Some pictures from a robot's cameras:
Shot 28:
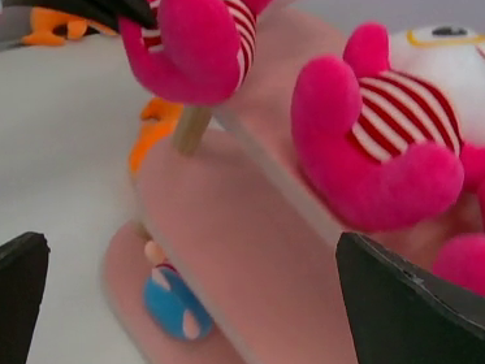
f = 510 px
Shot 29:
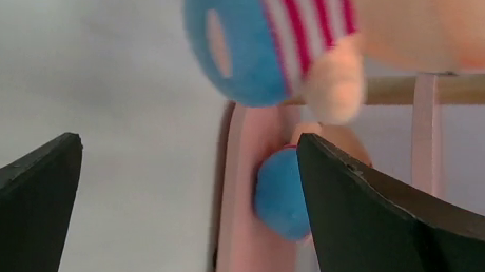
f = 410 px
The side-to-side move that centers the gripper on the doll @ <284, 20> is 3.9cm to the right.
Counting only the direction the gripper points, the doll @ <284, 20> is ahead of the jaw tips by 5.2cm.
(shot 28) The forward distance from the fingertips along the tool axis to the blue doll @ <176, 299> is 16.2cm.
